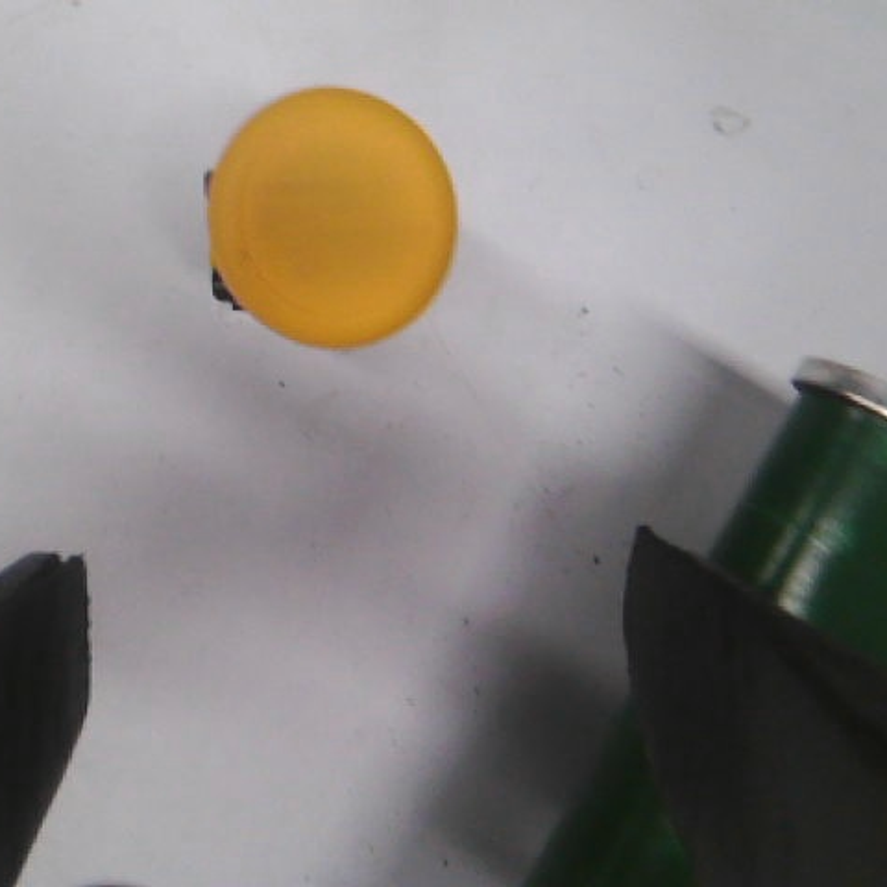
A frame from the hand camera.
How far does the yellow button lie from the point of view of this shot? -> 13.7 centimetres.
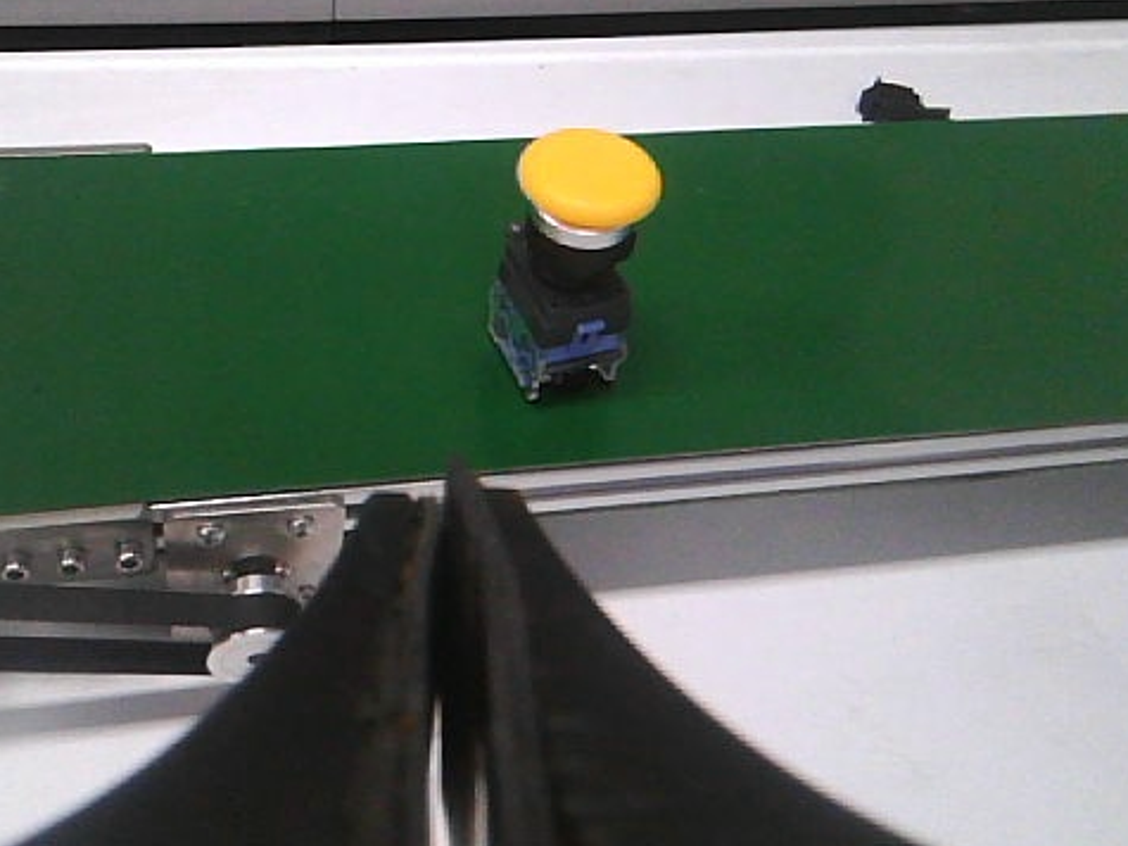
How far does the yellow button near (x=592, y=179) lie from the point of view of this shot? -> 30.2 centimetres.
